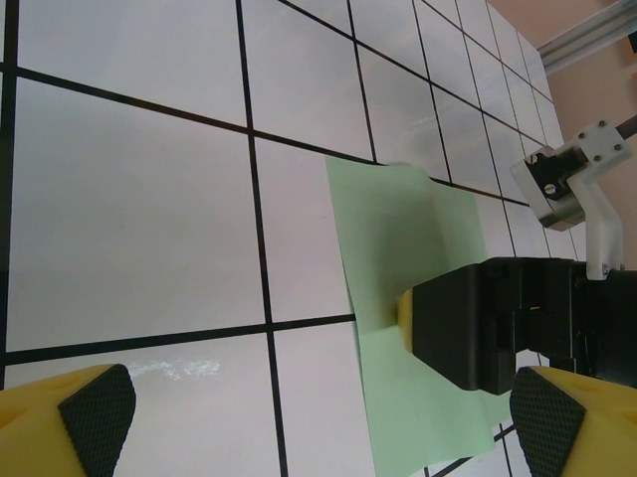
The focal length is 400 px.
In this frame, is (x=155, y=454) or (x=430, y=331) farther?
(x=430, y=331)

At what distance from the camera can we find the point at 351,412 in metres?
0.204

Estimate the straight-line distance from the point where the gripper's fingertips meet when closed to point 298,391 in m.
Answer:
0.100

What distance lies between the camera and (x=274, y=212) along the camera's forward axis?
0.203 m

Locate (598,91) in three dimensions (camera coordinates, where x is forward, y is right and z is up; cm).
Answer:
(65.0, 47.0, 24.9)

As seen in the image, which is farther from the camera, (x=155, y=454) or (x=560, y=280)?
(x=560, y=280)

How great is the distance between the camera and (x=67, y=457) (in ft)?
0.235

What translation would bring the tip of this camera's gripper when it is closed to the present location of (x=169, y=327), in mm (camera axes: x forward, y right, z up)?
(61, -59, 0)

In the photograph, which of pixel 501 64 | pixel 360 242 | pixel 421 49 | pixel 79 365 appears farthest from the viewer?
pixel 501 64

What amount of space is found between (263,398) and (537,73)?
2.215ft

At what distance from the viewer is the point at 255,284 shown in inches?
7.27

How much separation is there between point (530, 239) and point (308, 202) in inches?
12.36

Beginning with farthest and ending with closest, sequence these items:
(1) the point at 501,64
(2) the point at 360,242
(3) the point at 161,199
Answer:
1. (1) the point at 501,64
2. (2) the point at 360,242
3. (3) the point at 161,199

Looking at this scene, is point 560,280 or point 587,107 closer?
point 560,280

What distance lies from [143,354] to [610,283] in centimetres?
20.5

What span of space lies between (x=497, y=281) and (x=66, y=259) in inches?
7.05

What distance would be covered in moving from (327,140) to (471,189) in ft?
0.587

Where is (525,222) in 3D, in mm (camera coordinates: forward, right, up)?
(429, 229, 21)

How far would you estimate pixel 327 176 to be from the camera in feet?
0.773

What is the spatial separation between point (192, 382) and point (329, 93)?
0.627ft

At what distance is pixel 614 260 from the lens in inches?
7.46

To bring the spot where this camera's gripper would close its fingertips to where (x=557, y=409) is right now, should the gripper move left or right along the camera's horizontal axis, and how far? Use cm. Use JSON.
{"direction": "right", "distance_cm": 4.6}

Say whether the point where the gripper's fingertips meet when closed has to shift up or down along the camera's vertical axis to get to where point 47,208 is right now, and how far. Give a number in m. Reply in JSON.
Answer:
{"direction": "up", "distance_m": 0.046}

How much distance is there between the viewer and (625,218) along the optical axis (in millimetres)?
601

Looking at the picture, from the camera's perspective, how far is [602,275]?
0.602 feet

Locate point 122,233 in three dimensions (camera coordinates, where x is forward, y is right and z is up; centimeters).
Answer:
(15.1, -7.5, 0.3)

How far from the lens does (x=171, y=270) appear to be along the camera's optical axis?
0.160m
